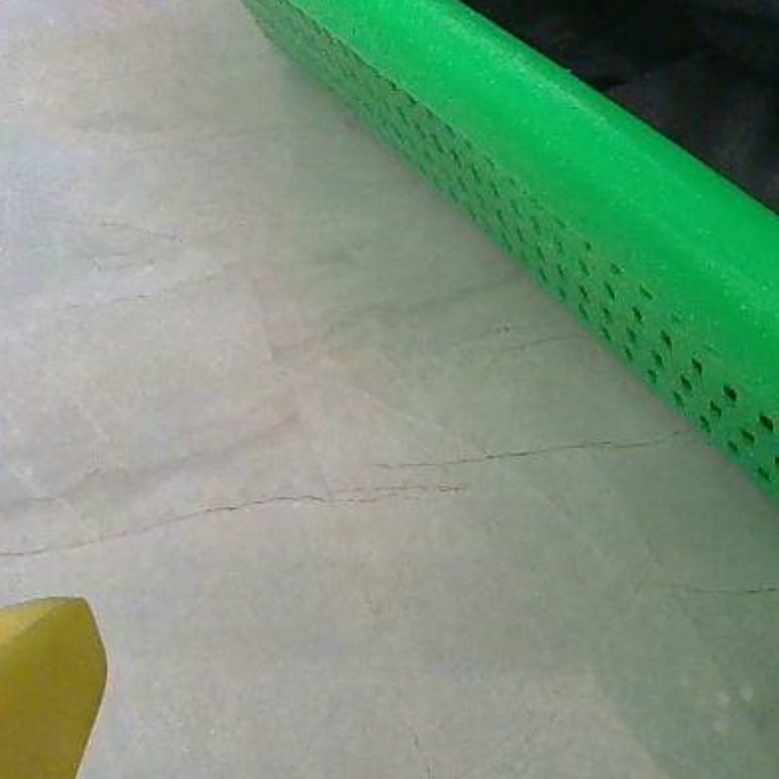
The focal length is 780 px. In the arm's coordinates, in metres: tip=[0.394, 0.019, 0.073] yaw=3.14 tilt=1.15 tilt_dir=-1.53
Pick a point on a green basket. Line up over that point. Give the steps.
Green basket: pixel (643, 240)
Spot straight below the gripper: (522, 748)
Error right in the picture ≈ 0.023 m
Error up in the picture ≈ 0.037 m
Picture right, in the arm's axes = (cos(yaw), sin(yaw)) = (cos(3.14), sin(3.14)) = (-1.000, 0.002)
Picture up, in the arm's axes = (-sin(yaw), cos(yaw)) = (-0.002, -1.000)
Move = error right × picture right + error up × picture up = 0.023 × (-1.000, 0.002) + 0.037 × (-0.002, -1.000) = (-0.023, -0.037) m
Target = tip + move = (0.394, 0.019) + (-0.023, -0.037) = (0.371, -0.018) m
Length of the move = √((-0.023)² + (-0.037)²) = 0.044 m
Lined up before the move (within 0.02 m)? 0.044 ≥ 0.02, so no
